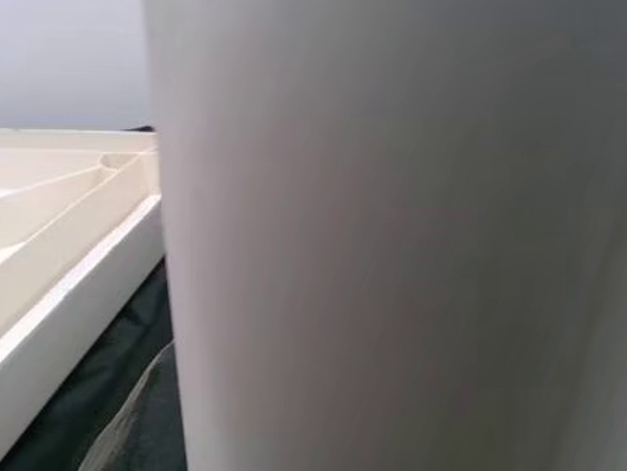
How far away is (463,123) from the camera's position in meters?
0.046

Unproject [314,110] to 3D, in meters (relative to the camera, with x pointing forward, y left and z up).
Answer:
(0.047, 0.000, 0.010)

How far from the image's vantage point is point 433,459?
0.056 m

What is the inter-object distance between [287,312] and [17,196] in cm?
38.3

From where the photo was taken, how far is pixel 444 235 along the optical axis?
1.91 inches

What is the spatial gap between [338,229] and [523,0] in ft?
0.073

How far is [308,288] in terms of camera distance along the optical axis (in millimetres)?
52

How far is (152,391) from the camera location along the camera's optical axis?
74mm

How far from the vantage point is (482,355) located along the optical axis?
0.052m

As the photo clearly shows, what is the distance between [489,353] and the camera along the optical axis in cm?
5.2

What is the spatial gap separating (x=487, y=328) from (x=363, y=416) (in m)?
0.015

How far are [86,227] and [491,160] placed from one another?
1.156 ft

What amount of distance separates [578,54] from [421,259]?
0.020 m

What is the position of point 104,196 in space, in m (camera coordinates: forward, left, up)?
(0.383, 0.141, 0.026)

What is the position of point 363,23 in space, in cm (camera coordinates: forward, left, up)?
(4.5, -0.4, 1.6)

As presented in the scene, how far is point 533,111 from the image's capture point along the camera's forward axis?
0.149 feet

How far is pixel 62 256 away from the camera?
0.337m
